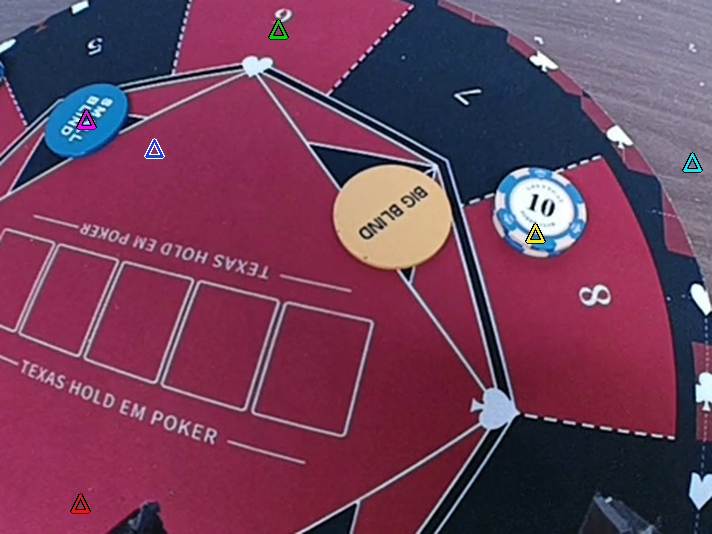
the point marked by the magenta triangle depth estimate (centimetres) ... 24.9
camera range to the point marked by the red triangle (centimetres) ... 17.3
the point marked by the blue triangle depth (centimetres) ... 24.3
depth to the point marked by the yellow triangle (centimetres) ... 20.8
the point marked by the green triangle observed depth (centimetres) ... 27.9
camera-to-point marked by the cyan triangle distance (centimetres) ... 23.9
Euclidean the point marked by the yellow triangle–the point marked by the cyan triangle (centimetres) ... 11.5
